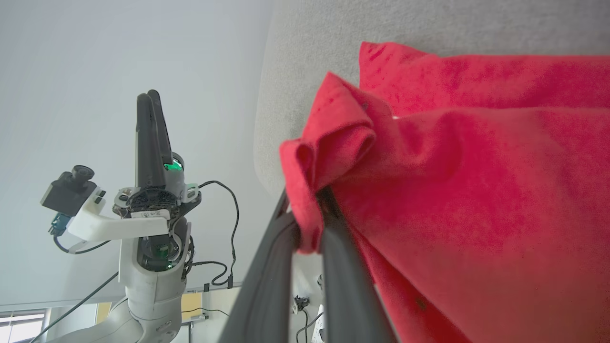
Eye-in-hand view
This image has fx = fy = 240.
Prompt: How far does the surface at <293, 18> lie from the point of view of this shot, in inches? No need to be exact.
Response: 15 inches.

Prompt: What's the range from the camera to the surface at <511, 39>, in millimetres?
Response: 117 millimetres.

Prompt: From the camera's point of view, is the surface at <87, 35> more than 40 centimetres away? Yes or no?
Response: Yes.

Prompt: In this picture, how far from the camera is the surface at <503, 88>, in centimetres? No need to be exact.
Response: 11 centimetres.

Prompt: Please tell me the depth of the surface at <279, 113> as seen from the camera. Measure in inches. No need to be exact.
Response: 16 inches.

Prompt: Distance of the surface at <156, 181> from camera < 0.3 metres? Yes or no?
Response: Yes.

